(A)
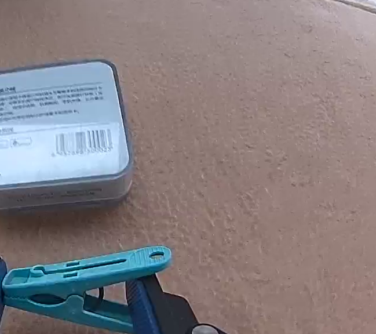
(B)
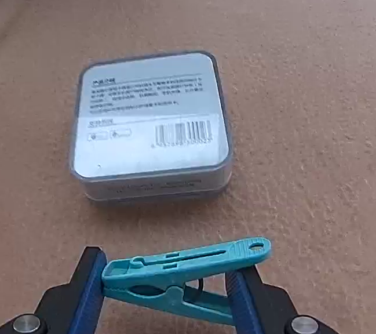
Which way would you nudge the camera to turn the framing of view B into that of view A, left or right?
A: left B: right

B

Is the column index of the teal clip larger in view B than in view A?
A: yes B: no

A

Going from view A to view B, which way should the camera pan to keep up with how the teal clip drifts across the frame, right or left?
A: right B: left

A

